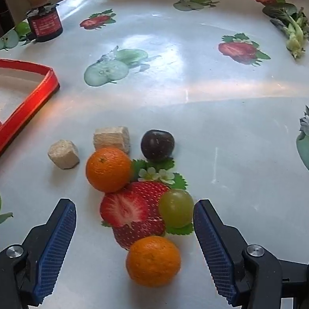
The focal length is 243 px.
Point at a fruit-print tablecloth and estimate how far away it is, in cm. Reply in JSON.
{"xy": [205, 90], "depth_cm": 25.4}
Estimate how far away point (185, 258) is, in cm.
15.5
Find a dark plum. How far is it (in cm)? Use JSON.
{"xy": [157, 144], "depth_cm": 19.4}
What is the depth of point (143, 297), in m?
0.140
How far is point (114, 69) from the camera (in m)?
0.303
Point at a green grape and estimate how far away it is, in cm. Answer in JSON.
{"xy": [176, 208], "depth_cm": 15.9}
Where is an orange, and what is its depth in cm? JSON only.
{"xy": [153, 261], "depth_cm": 13.1}
